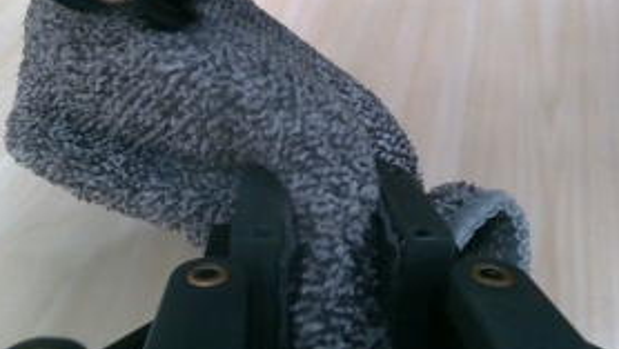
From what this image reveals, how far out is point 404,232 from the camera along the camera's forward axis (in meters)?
0.077

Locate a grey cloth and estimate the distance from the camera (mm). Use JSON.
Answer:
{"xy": [217, 112], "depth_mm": 94}

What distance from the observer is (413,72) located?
0.242 meters

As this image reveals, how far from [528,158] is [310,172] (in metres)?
0.159

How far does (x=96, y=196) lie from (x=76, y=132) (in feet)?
0.050

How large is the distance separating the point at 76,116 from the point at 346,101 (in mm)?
59

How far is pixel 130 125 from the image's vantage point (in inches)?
3.90

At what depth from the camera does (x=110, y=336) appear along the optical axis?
14.8 centimetres

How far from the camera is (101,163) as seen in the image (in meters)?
0.104

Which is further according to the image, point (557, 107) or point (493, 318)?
point (557, 107)

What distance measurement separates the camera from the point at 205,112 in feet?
0.310

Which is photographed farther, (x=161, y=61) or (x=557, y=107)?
(x=557, y=107)

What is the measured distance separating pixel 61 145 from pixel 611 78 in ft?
0.872

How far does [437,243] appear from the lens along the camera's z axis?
2.97 inches

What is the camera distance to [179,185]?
0.350 ft

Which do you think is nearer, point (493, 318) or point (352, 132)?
point (493, 318)

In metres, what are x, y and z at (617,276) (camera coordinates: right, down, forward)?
(0.115, 0.038, 0.188)

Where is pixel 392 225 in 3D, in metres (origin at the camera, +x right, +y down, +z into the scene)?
(0.014, 0.008, 0.081)
